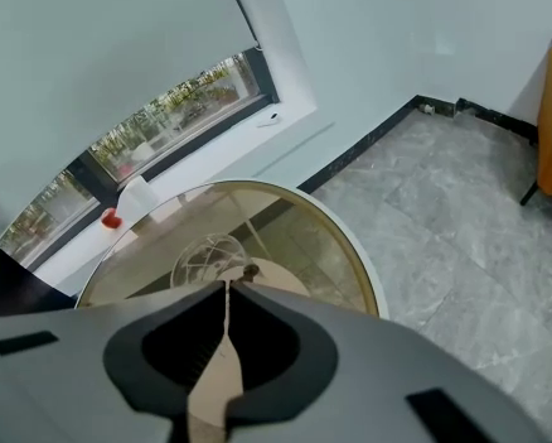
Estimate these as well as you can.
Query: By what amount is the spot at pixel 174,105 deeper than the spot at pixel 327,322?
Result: Approx. 63.9 centimeters.
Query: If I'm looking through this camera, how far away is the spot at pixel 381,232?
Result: Approx. 73.6 centimeters.
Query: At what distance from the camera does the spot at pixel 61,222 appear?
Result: Approx. 61.9 centimeters.
